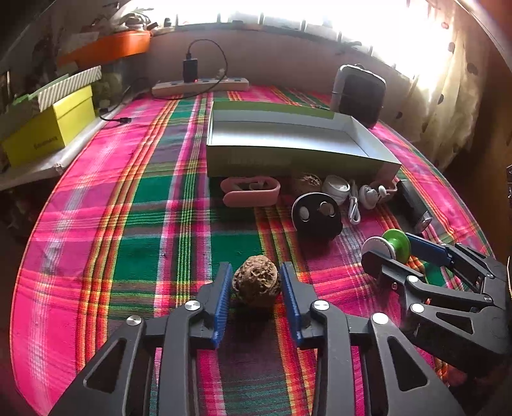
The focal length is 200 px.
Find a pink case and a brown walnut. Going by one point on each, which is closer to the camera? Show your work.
Pink case: pixel (251, 191), depth ~ 15.6 cm
Brown walnut: pixel (256, 281), depth ~ 9.9 cm
Depths: 9.9 < 15.6
Closer to the camera: brown walnut
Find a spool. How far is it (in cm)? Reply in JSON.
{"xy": [388, 245], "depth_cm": 11.5}
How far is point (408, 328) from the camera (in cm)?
6.2
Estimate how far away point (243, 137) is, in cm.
24.5
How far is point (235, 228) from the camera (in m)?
0.152
